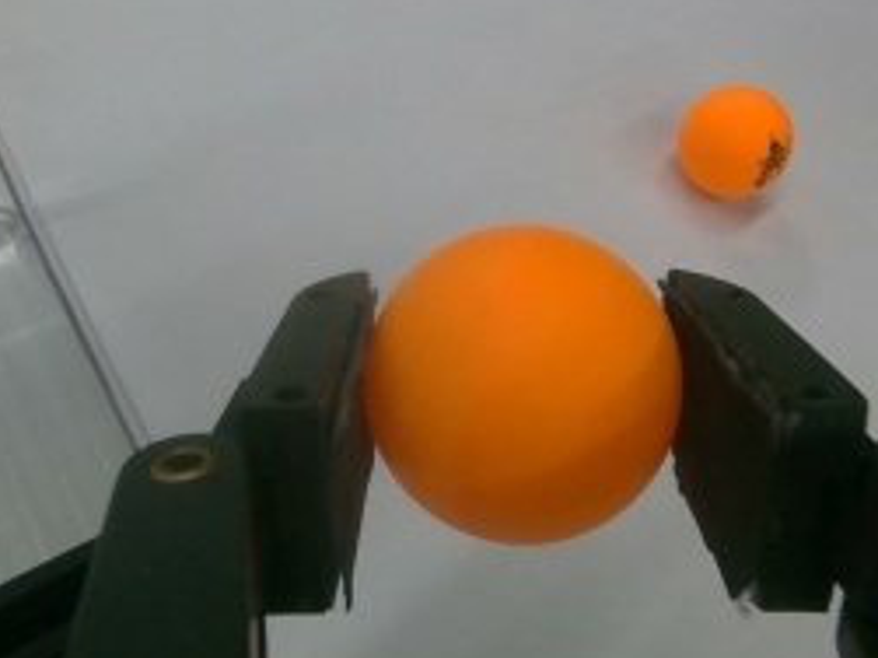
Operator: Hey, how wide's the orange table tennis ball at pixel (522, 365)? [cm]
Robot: 3
